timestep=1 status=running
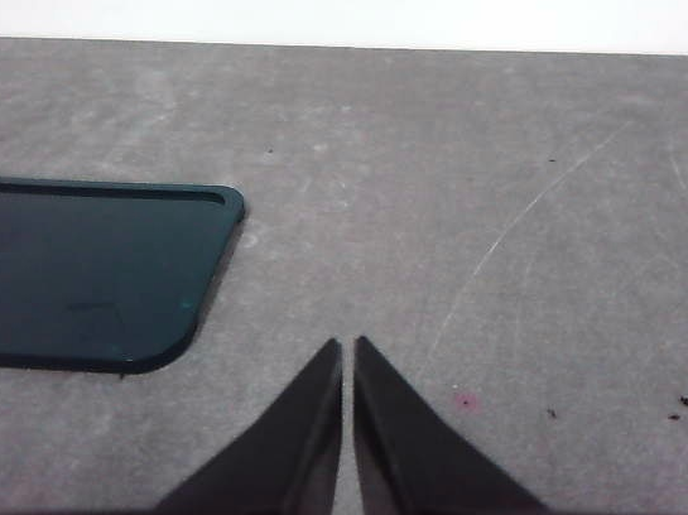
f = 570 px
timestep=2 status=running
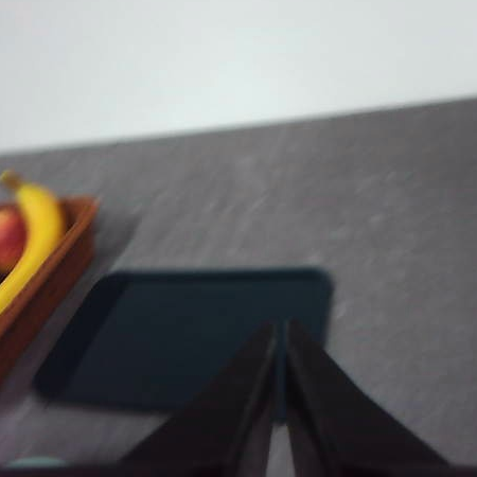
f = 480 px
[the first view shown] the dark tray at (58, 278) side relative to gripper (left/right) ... left
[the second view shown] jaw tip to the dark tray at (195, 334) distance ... 346 mm
